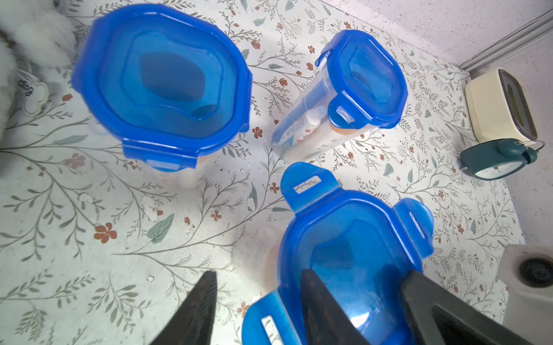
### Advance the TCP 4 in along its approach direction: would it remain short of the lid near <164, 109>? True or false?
false

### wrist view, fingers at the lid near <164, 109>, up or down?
up

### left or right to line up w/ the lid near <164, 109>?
left

